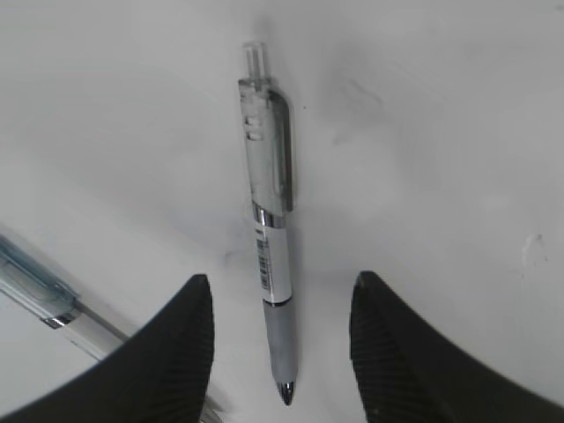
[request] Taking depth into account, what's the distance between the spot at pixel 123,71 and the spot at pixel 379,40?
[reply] 3.3 in.
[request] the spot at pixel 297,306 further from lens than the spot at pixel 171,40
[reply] Yes.
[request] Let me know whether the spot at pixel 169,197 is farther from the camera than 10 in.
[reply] No.
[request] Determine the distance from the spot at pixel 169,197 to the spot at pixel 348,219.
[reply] 2.7 in.
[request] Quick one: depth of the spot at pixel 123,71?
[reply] 5.7 in.
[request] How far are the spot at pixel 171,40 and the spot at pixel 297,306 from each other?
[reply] 4.4 in.
